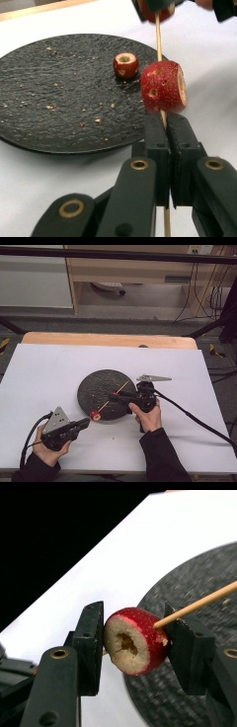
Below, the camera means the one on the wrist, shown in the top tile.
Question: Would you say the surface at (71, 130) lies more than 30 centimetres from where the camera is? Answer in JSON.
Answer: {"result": false}

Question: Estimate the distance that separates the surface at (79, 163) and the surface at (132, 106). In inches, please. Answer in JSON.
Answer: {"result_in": 3.1}

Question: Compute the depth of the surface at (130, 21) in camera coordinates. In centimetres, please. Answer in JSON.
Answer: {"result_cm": 40.8}

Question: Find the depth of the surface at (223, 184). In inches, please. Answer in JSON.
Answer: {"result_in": 2.3}

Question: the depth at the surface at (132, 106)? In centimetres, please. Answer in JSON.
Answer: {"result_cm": 22.2}

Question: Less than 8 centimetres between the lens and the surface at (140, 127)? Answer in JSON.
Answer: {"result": false}

